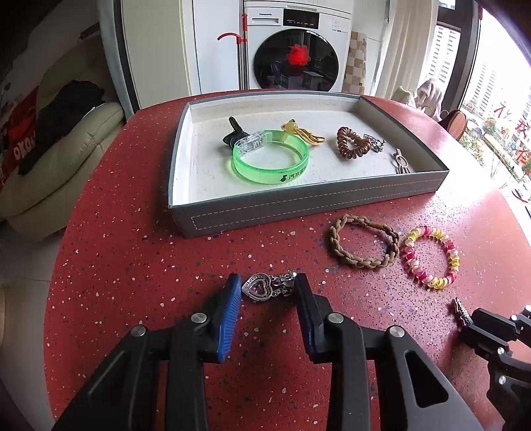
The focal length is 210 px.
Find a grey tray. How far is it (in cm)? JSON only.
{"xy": [299, 202], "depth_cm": 14.6}
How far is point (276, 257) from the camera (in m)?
0.143
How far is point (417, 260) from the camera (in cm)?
14.0
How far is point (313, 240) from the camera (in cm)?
15.2
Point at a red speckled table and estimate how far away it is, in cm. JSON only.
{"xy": [133, 232], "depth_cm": 15.4}
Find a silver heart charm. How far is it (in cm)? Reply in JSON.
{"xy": [257, 289], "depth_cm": 12.7}
